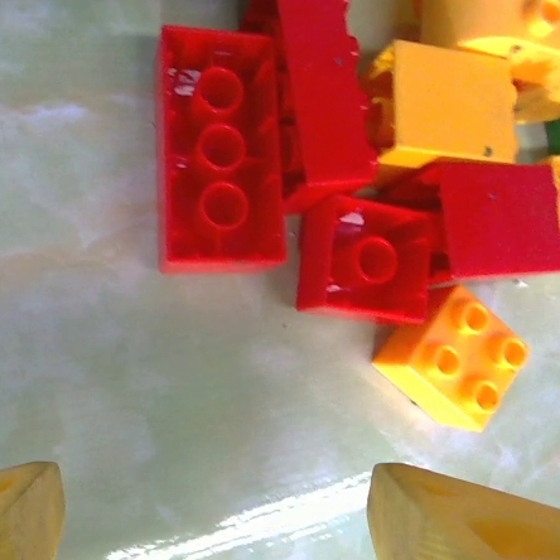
- To widen the gap between the red three-stud long brick at pixel <221, 144> and the orange-yellow four-stud brick at pixel <452, 357> by nudging only the orange-yellow four-stud brick at pixel <452, 357>, which side of the orange-yellow four-stud brick at pixel <452, 357> do you touch, right or left, in the camera's view?
a: left
b: right
- a
- If an outpainting tool extended the scene outward past the red one-stud brick at pixel <367, 259>, away from the orange-yellow four-stud brick at pixel <452, 357>, which border would grow, left or right?
a: left
b: right
- a
- If the camera photo were rotated 180 degrees, which side of the red three-stud long brick at pixel <221, 144> would the red one-stud brick at pixel <367, 259> appear on: right or left?
a: right
b: left
- b
